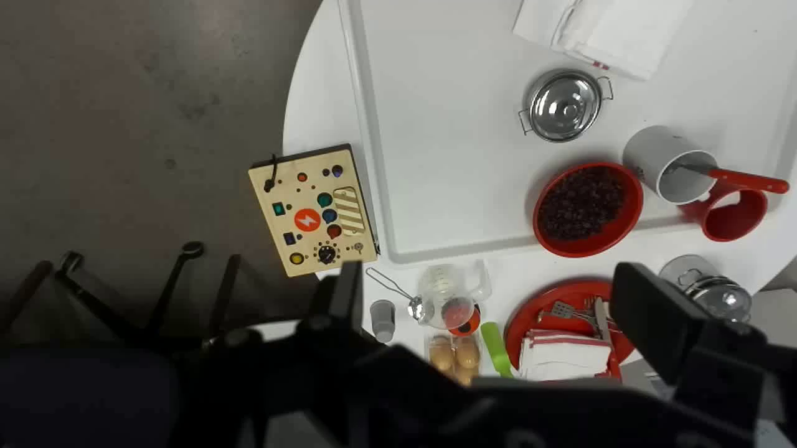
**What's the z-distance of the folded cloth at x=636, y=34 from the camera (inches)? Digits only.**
22.9

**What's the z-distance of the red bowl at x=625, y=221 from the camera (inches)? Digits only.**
27.5

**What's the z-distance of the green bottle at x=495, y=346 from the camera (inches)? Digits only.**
32.1

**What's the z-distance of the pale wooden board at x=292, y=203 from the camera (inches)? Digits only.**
27.9

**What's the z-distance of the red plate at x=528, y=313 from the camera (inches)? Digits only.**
32.4

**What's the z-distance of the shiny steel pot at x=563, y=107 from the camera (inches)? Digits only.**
24.3

